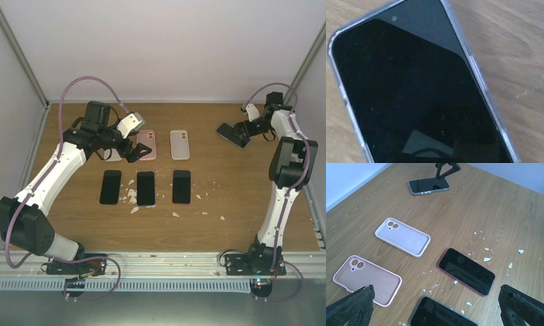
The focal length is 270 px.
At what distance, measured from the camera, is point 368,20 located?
0.16 m

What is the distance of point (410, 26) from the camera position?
15.3 cm

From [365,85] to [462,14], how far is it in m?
0.07

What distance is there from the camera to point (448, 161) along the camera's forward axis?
140 mm

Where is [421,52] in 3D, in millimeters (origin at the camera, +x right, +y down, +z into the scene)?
(-8, -15, 150)

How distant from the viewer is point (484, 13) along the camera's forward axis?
0.529 feet

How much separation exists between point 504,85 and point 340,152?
103mm

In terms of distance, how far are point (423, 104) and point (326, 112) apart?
0.06 metres

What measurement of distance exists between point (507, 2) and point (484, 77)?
0.145 feet

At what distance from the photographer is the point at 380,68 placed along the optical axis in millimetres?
152

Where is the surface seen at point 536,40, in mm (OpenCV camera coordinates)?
(55, -22, 155)

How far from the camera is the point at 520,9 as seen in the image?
0.522 ft

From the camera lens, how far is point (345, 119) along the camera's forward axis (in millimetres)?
160

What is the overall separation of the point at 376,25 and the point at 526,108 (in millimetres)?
95

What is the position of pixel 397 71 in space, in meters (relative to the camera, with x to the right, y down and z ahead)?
(-0.021, -0.005, 0.150)

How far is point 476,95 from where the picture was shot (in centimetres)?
14.3

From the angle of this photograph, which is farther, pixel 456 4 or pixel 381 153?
pixel 456 4

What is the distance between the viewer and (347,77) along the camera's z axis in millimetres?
153

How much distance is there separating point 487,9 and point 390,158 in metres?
0.10
